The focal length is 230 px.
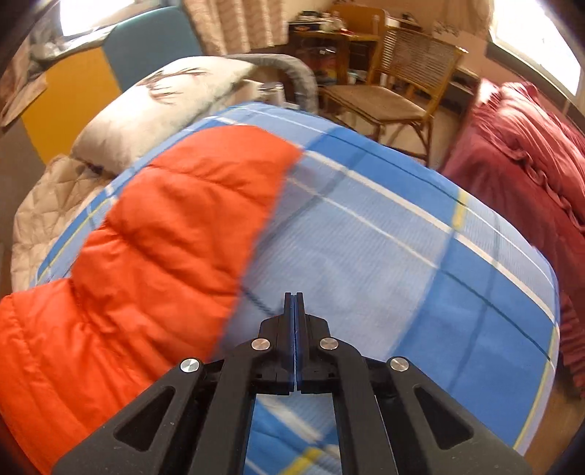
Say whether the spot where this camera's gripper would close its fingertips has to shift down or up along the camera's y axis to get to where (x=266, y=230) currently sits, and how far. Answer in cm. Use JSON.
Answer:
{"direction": "up", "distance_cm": 4.6}

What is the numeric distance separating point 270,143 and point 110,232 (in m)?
0.151

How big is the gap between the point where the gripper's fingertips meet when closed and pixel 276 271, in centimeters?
2.9

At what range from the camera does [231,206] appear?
141 mm

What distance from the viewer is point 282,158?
0.564 ft

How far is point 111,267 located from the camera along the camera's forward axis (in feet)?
0.372

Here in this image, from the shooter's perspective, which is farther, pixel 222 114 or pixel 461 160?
pixel 461 160

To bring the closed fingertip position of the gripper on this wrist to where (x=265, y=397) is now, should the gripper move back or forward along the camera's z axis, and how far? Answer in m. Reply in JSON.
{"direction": "back", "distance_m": 0.023}

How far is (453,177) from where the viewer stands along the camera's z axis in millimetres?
450

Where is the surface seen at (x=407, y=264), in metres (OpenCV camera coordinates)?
(0.079, 0.014, 0.142)

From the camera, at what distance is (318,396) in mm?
105

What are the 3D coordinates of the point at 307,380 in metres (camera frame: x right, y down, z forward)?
(0.005, 0.045, 0.065)

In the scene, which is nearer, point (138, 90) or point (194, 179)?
point (194, 179)

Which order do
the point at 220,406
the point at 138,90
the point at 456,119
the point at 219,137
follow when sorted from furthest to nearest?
1. the point at 456,119
2. the point at 138,90
3. the point at 219,137
4. the point at 220,406

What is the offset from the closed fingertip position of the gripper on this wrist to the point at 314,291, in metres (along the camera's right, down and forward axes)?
(0.012, -0.006, 0.010)

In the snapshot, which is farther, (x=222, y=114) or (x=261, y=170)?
(x=222, y=114)

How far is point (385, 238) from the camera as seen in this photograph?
0.154 m

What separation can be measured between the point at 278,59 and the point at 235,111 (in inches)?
18.20

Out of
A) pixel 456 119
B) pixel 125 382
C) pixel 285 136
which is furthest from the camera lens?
pixel 456 119

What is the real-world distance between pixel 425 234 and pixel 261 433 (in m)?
0.177

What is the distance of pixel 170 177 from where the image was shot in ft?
0.475

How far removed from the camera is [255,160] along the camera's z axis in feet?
0.523

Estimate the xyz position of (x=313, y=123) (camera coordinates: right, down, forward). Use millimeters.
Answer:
(25, -147, 247)

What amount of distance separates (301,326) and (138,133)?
527mm

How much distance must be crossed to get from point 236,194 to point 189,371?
114 mm

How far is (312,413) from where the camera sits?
99 millimetres

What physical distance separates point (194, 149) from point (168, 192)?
0.051 meters
